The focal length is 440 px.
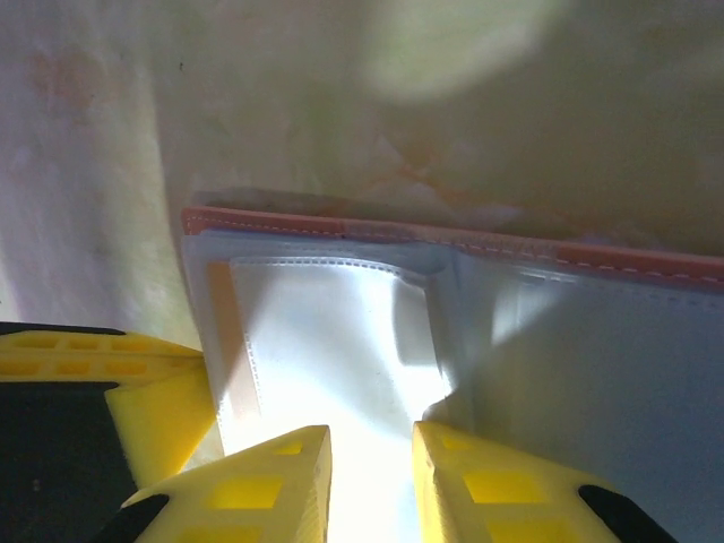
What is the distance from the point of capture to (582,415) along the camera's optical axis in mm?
77

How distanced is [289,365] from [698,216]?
0.088 meters

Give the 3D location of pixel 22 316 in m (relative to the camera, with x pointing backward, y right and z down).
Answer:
(-0.266, -0.210, 0.027)

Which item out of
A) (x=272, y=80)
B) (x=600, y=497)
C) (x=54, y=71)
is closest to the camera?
(x=600, y=497)

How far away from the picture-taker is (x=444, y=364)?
85mm

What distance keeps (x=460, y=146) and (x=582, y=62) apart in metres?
0.022

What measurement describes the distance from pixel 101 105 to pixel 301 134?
0.088 metres

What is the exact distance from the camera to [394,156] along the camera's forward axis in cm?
8.6

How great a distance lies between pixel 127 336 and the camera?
142 mm

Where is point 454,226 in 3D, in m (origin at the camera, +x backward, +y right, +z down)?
(-0.083, 0.017, -0.008)

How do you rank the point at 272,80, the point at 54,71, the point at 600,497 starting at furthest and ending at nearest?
the point at 54,71 > the point at 272,80 > the point at 600,497

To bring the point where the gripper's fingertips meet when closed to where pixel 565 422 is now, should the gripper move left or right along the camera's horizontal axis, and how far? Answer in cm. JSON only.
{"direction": "right", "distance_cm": 3.4}

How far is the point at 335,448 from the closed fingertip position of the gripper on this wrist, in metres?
0.023

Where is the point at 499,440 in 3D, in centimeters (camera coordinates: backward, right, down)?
(-8.6, 2.6, 3.3)

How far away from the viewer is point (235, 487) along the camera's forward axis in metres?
0.070

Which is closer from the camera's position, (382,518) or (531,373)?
(531,373)

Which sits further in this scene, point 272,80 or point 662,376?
point 272,80

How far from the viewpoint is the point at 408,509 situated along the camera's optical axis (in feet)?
0.343

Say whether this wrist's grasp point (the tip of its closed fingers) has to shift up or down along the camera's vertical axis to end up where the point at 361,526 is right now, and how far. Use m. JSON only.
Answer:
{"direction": "down", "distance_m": 0.032}

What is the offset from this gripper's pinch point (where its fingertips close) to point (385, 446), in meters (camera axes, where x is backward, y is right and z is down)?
(-0.009, 0.003, 0.004)

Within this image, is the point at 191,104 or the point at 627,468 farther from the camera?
the point at 191,104

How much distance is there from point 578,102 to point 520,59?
1.1cm

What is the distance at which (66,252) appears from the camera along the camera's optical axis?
0.196 meters

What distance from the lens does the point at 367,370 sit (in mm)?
96

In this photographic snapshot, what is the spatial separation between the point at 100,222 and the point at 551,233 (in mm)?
163

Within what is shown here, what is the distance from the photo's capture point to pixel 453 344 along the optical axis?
0.083 meters
